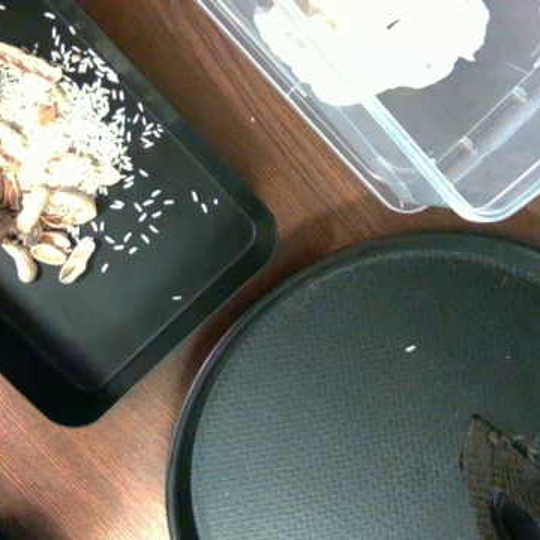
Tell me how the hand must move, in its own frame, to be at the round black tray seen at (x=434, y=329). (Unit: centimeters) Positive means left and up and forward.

(-14.3, -11.5, 21.9)

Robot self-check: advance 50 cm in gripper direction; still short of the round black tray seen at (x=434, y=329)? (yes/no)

No.

